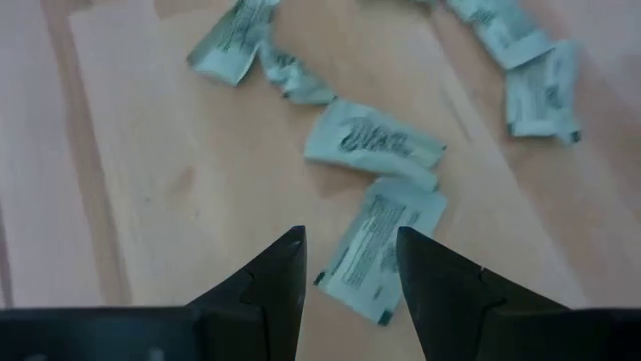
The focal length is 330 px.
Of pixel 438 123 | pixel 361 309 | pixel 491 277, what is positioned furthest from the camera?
pixel 438 123

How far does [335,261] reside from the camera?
0.137 m

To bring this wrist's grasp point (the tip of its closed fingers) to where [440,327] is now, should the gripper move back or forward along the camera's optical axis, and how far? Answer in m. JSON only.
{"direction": "back", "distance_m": 0.035}

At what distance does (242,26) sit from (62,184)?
4.43 inches

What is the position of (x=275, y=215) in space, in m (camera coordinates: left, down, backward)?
(0.021, 0.014, -0.142)

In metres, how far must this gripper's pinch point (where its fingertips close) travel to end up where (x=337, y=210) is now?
0.035

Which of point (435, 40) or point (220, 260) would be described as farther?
point (435, 40)

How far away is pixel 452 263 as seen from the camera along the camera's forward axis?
0.077 meters

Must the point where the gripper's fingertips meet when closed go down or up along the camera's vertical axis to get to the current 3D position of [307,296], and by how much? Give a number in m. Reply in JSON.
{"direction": "down", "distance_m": 0.027}

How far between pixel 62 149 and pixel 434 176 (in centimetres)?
17.0

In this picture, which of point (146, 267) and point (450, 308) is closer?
point (450, 308)

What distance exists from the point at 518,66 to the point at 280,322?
0.171 meters

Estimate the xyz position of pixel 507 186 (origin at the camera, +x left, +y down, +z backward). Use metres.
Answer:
(-0.086, 0.001, -0.150)

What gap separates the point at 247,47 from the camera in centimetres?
16.2

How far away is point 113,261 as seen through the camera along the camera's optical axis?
5.28 inches

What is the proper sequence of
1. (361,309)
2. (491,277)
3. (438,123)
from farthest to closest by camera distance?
(438,123), (361,309), (491,277)

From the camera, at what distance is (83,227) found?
13.8 cm

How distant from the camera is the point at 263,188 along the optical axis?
14.6cm

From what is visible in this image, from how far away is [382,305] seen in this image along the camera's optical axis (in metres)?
0.132

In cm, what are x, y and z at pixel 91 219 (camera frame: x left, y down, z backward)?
(10.0, 1.5, -13.9)

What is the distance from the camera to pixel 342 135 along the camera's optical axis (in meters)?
0.150

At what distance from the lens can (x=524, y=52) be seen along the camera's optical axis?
0.165 metres

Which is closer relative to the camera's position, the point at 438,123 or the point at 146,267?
the point at 146,267

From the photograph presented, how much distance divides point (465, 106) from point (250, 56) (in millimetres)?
110

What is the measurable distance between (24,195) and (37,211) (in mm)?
10

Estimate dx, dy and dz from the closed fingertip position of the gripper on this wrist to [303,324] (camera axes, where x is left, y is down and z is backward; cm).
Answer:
(1.8, 3.7, -2.1)
